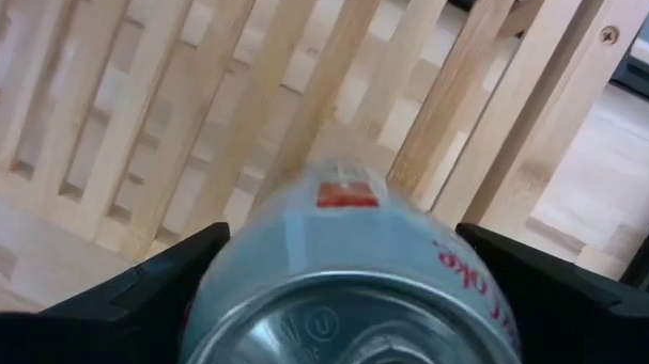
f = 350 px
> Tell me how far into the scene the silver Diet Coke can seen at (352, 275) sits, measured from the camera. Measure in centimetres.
5.9 centimeters
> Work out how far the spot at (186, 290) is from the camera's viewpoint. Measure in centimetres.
7.6 centimeters
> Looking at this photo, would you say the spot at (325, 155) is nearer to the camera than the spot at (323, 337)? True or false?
false
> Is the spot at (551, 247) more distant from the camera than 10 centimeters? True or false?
true
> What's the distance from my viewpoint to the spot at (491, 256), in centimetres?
8.8 centimeters
